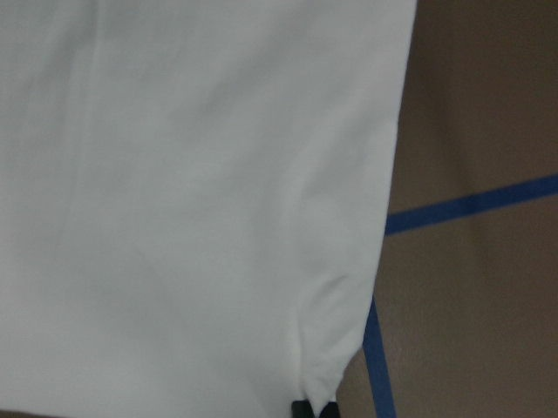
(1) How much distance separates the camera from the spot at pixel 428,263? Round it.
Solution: 0.20 meters
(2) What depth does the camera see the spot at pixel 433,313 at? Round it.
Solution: 0.20 meters
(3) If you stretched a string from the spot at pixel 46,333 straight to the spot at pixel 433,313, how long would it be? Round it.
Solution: 0.19 meters
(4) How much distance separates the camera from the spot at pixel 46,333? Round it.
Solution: 0.19 meters
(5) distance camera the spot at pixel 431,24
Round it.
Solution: 0.18 meters
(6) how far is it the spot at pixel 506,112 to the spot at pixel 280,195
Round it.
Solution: 0.12 meters
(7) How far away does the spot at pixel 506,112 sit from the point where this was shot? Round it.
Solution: 0.19 meters
